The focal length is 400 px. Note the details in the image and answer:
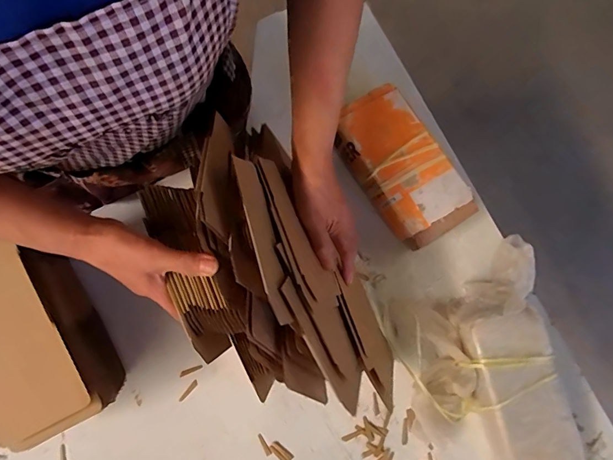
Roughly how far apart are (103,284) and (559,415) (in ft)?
2.17

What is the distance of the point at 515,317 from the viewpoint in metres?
0.56

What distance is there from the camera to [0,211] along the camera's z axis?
0.35 m

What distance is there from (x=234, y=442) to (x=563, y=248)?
4.327 feet

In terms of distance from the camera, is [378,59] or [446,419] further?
[378,59]

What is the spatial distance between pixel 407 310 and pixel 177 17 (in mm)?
503

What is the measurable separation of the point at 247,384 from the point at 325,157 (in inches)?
14.03

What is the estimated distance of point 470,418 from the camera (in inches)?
22.86

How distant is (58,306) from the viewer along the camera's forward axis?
0.48 meters

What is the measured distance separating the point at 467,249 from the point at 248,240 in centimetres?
40.3

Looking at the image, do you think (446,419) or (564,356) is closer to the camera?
(446,419)

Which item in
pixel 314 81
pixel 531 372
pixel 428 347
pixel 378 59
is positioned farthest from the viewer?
pixel 378 59

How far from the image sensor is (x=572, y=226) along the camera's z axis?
1431 millimetres

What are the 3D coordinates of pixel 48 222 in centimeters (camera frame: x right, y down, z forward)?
(-23.2, -0.7, 35.4)

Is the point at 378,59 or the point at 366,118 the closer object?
the point at 366,118

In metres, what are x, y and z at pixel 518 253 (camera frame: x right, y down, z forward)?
(0.318, 0.035, 0.603)

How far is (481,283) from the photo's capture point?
0.61 m

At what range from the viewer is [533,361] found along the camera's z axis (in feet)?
1.79

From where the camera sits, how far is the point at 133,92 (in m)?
0.25

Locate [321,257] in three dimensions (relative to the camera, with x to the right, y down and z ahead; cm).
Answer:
(1.7, 3.1, 44.5)

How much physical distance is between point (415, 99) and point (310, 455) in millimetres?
581

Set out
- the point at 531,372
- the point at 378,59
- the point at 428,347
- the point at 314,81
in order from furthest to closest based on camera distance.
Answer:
1. the point at 378,59
2. the point at 428,347
3. the point at 531,372
4. the point at 314,81

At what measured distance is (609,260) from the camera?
1.30 meters
